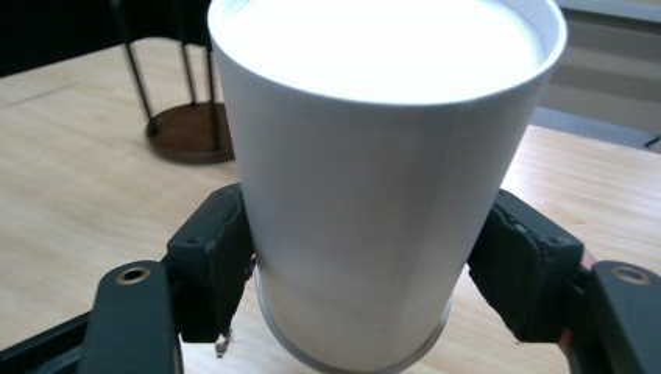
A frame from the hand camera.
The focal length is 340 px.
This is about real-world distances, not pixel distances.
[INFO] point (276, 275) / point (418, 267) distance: 3.1 centimetres
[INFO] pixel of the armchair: not visible
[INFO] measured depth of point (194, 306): 6.8 centimetres
